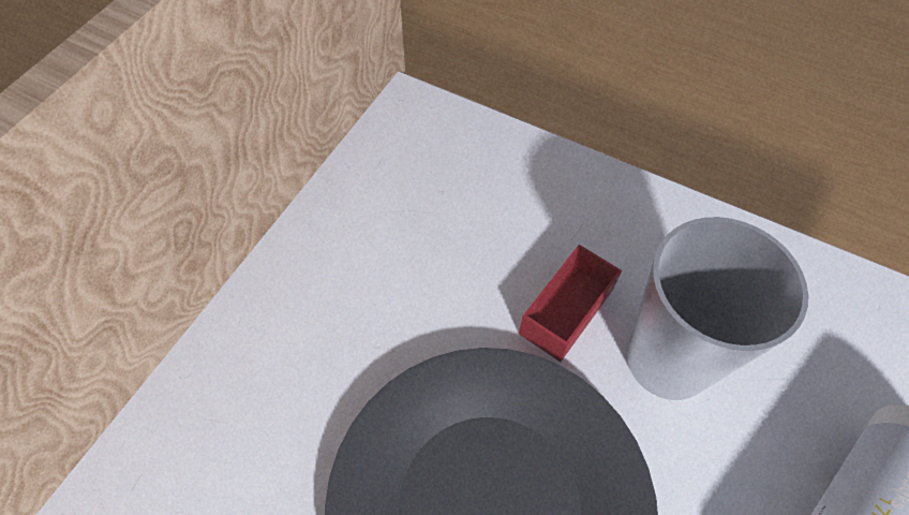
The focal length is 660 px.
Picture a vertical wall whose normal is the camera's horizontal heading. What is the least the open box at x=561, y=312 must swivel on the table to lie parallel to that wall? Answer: 53°
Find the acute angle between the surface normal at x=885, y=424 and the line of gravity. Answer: 67°
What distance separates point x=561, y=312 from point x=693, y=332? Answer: 13.8 centimetres
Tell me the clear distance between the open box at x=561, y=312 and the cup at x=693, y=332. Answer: 2.6 centimetres
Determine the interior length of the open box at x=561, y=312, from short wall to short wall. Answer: 6.7 centimetres
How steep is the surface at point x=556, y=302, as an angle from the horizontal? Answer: 0°
